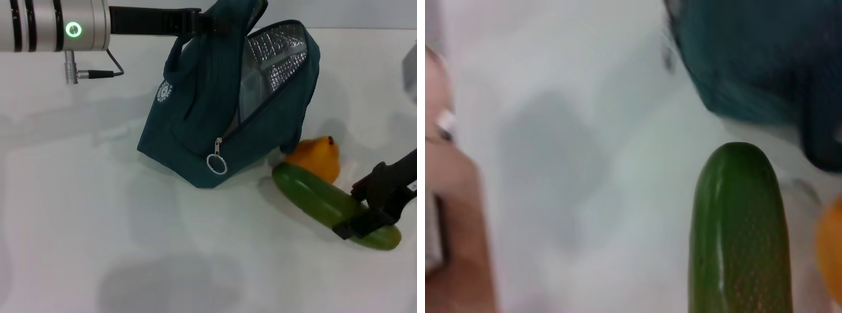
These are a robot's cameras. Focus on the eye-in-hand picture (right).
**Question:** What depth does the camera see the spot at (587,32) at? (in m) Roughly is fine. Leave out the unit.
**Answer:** 0.41

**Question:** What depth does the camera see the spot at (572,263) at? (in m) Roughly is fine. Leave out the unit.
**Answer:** 0.32

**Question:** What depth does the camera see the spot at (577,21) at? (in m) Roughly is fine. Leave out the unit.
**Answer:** 0.42

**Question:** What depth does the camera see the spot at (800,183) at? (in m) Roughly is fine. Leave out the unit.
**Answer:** 0.27

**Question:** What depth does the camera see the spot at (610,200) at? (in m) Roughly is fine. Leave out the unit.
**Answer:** 0.33

